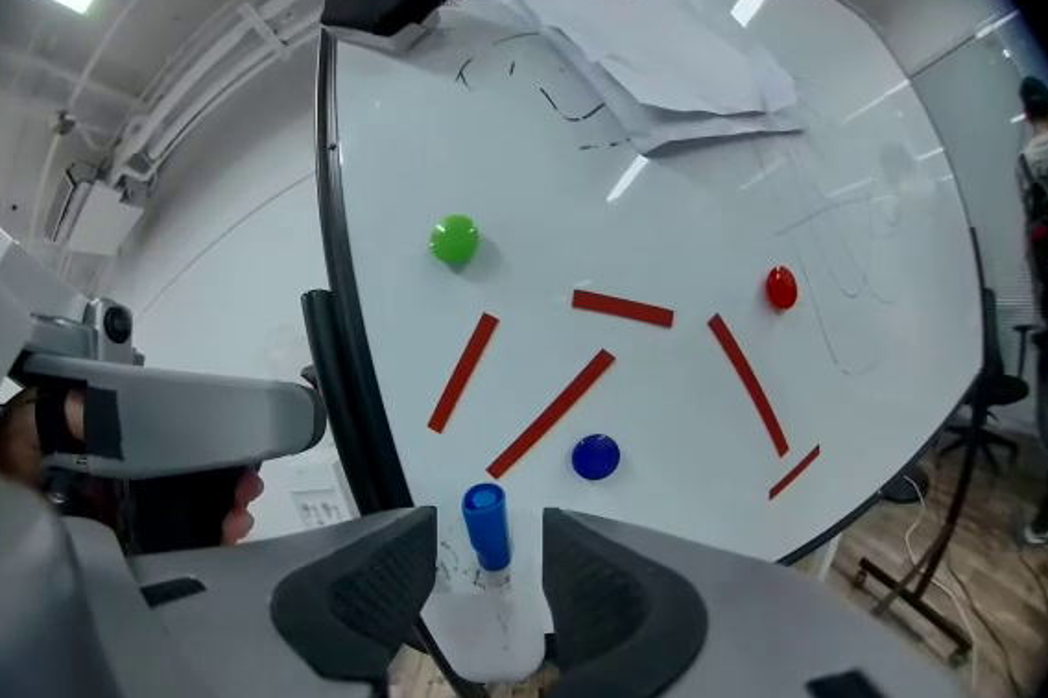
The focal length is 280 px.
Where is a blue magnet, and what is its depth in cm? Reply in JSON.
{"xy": [598, 455], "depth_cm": 15.7}
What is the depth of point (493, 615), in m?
0.185
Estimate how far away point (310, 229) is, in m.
1.115
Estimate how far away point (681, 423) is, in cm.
15.6
